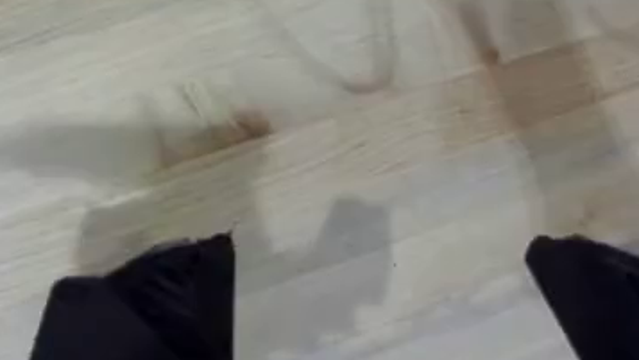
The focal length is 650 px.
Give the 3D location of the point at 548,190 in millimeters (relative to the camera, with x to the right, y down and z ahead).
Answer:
(154, 8, 470)

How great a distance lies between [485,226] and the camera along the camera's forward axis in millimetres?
455

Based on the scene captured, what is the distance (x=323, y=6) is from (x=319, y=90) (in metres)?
0.05

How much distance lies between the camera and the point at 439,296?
444 mm

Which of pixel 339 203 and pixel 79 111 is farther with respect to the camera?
pixel 339 203

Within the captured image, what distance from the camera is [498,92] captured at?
460 mm

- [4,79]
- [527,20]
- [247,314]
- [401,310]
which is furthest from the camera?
[527,20]

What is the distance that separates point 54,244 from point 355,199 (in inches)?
7.49

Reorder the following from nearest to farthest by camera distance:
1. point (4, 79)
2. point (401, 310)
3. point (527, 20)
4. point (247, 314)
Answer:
point (4, 79) < point (247, 314) < point (401, 310) < point (527, 20)

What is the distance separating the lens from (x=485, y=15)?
0.46 metres

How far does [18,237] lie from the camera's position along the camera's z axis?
365 millimetres

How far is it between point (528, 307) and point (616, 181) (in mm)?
109

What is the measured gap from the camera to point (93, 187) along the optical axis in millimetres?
379

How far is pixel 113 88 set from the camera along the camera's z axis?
1.258 feet

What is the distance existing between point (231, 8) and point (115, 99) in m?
0.09

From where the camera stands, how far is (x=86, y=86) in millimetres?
379

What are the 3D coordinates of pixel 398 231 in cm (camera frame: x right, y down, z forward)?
(5.0, 3.4, 43.6)

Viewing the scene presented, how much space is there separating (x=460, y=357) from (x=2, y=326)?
0.29 m

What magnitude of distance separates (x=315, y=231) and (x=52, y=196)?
0.17 metres

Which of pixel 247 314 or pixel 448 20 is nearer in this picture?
pixel 247 314

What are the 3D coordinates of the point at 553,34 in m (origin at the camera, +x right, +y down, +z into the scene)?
(0.158, -0.098, 0.473)

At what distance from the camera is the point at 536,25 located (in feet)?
1.54

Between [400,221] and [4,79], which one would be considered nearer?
[4,79]
